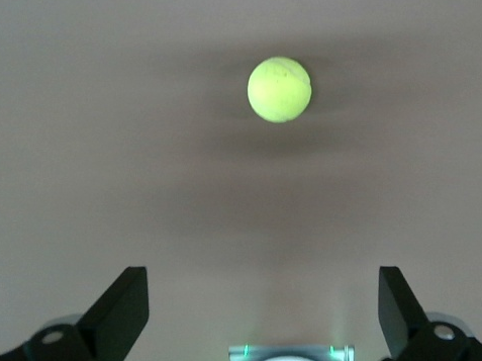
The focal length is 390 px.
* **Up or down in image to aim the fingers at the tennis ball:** Up
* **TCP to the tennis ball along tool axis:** 22 centimetres
